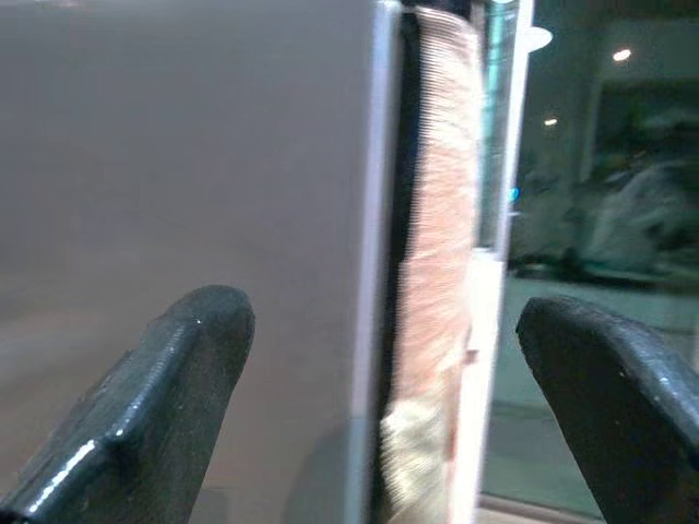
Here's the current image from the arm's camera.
Relative to the camera, the surface at (364, 66) is deeper than the surface at (648, 453) by 15.6 cm.
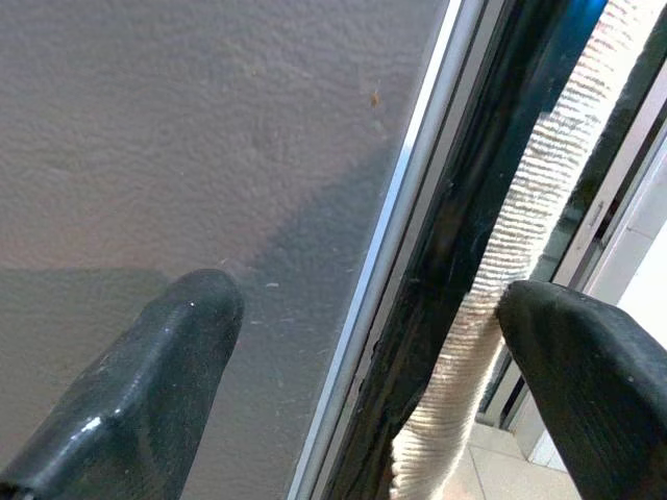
Relative to the camera, the surface at (296, 191) is deeper than the surface at (150, 469) by 4.3 cm.
